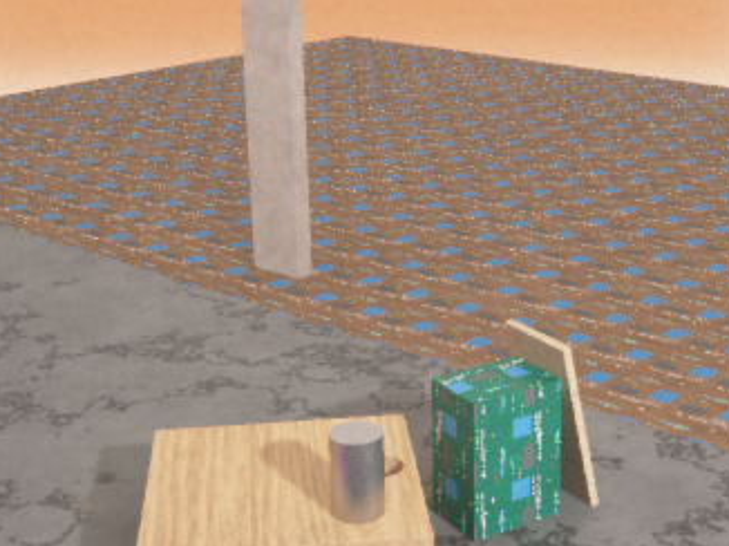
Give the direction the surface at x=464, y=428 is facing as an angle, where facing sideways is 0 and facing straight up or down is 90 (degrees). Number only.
0

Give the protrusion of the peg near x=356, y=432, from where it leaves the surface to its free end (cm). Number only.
5.9

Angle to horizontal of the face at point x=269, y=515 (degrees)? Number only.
0

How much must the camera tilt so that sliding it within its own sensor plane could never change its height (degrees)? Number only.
71

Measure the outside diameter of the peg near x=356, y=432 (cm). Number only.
3.7

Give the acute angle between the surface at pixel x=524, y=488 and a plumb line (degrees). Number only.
0

